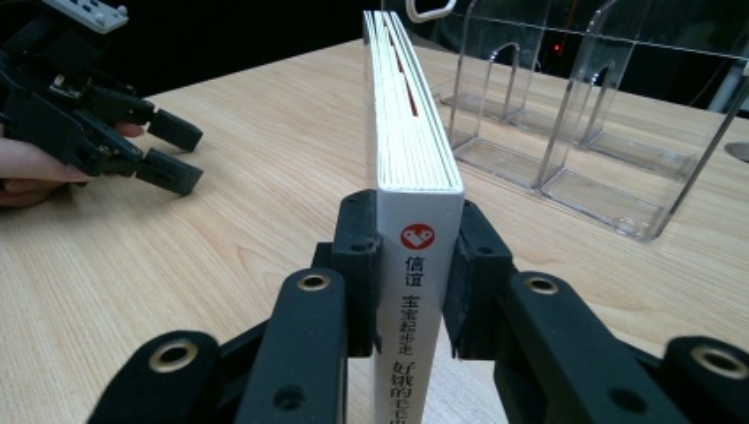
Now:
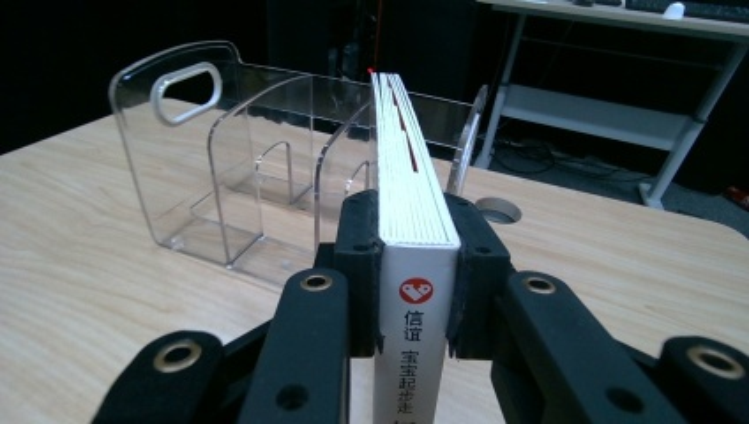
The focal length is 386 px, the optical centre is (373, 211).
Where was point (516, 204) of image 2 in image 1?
out of view
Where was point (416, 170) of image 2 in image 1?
moved
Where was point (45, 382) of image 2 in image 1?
[305, 204]
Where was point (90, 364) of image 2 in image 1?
[336, 200]
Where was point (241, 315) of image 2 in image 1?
hidden
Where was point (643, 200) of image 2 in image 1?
out of view
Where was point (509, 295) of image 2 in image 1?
on the gripper
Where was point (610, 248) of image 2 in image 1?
out of view
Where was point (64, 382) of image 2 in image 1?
[318, 206]
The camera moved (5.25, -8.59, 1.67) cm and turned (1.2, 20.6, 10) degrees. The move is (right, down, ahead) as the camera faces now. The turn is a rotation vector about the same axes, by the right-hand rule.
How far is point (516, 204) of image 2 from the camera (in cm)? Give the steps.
Match in image 1: out of view, so can't triangulate
Depth ≈ 42.4 cm
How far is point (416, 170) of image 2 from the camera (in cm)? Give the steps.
Match in image 1: it moved, so can't triangulate
Depth ≈ 11.0 cm
